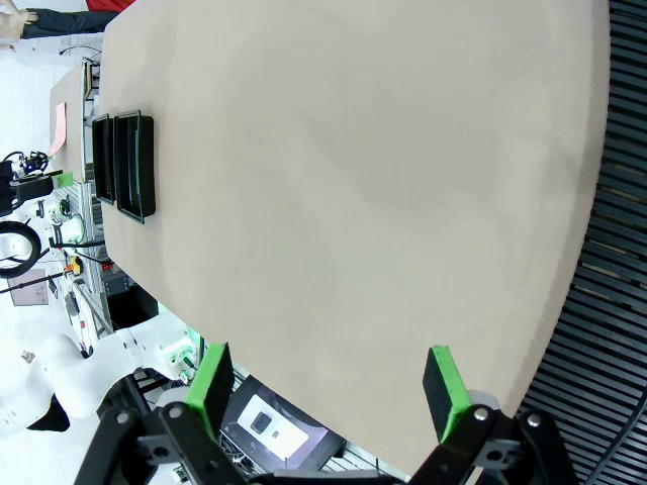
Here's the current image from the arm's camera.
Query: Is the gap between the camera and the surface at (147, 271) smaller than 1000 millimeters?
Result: yes
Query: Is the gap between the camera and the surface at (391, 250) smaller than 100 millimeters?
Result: no
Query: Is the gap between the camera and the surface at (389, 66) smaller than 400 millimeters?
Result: yes
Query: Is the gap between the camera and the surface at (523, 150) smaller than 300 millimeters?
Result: yes
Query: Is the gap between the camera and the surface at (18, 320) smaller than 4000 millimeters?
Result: yes
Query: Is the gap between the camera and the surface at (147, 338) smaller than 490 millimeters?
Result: no
